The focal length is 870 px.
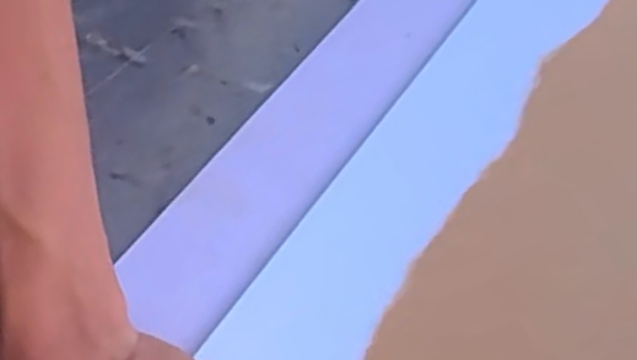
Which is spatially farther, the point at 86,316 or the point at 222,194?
the point at 222,194

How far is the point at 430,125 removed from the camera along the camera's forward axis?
1.539 ft

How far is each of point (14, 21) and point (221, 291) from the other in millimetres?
170

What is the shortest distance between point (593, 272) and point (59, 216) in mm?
238

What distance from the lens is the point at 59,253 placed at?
1.078 feet

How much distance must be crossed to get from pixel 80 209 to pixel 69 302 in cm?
3.6

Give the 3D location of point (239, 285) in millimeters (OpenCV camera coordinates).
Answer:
(-38, 51, 424)

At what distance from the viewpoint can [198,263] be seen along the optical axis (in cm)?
43.0

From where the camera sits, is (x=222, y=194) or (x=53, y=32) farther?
(x=222, y=194)

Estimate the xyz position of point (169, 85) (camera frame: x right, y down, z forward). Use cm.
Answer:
(-9.2, -5.8, 53.1)

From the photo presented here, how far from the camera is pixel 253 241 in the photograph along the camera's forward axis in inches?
17.13

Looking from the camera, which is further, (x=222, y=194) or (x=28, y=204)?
(x=222, y=194)

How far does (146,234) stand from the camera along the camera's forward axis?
438 mm

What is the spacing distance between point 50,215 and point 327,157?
0.176 m

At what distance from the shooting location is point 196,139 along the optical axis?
1.608ft

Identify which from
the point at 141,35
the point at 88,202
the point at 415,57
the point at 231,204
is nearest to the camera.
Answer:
the point at 88,202

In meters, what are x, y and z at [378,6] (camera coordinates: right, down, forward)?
(0.040, -0.115, 0.574)

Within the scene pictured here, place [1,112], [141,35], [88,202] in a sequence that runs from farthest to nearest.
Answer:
[141,35], [88,202], [1,112]

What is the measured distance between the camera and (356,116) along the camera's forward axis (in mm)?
484

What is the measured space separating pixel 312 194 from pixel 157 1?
0.226 m

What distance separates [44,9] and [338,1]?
0.961 ft

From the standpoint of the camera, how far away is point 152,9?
0.593 metres

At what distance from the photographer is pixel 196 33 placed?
1.855ft
